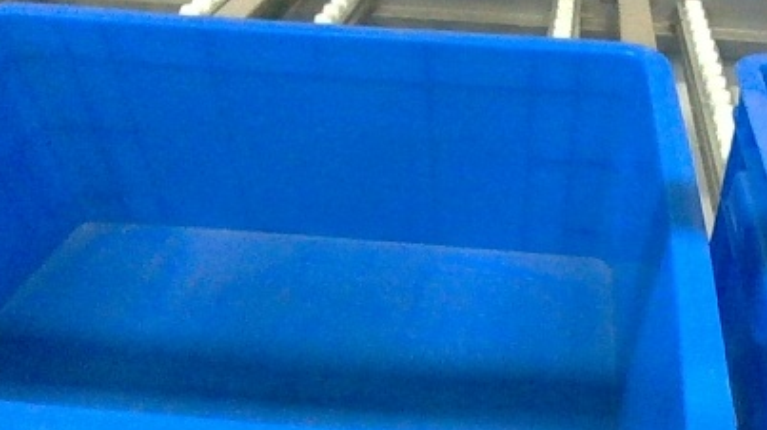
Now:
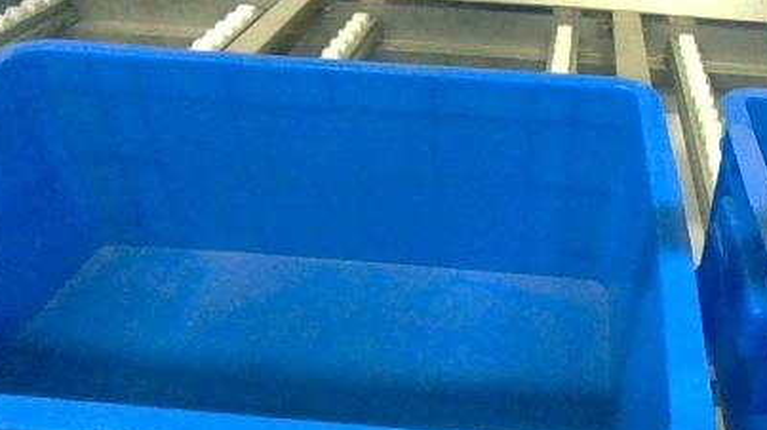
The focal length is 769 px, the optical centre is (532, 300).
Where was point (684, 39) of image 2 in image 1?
[690, 3]
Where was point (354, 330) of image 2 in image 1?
[347, 311]
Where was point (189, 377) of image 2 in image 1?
[173, 362]
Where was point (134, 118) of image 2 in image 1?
[110, 88]
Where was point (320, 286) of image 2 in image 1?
[311, 265]
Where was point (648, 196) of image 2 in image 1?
[657, 170]
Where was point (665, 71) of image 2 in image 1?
[671, 37]
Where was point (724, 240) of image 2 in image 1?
[738, 217]
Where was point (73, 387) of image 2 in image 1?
[51, 373]
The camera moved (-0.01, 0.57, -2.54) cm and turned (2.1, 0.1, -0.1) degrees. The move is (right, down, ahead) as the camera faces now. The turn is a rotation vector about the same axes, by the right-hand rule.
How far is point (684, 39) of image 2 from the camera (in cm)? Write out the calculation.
Match in image 1: (690, 3)
Lens distortion: small
Without the rotation = (690, 3) rotated by (-2.1, -0.1, 0.1) degrees = (687, 35)
Shift in y = 35 − 39 = -4 px, too small to triangulate
Depth ≈ 104.1 cm
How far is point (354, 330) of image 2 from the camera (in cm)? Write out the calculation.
Match in image 1: (347, 311)
Lens distortion: small
Without the rotation = (347, 311) rotated by (-2.1, -0.1, 0.1) degrees = (345, 339)
Shift in x = 345 − 354 = -9 px, too small to triangulate
Depth ≈ 53.1 cm
